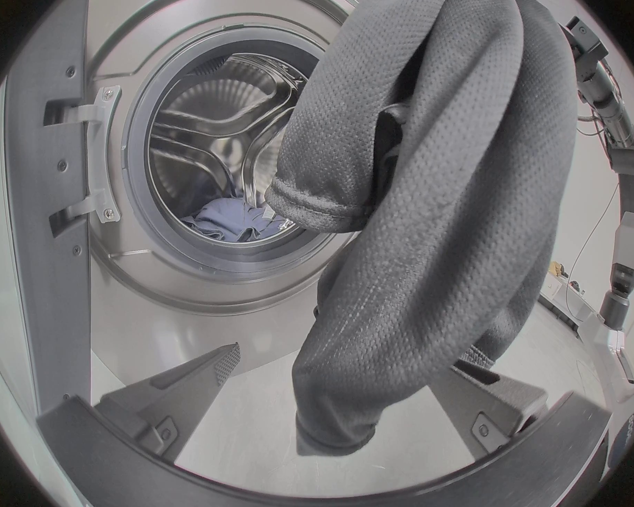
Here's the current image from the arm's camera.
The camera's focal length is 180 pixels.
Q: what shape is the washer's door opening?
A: Round
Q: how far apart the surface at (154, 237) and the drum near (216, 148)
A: My estimate is 32.0 centimetres.
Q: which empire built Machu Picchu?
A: The Inca Empire
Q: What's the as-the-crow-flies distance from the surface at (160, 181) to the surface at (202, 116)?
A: The distance is about 18.4 centimetres.
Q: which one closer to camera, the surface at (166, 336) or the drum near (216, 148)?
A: It's the surface at (166, 336).
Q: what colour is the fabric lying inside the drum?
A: Bluish purple
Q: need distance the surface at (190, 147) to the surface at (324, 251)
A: My estimate is 39.5 centimetres.
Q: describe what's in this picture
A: A gray textured garment hangs in front of an open front-load washing machine with some bluish fabric inside, with two gripper fingers at the bottom of the view.
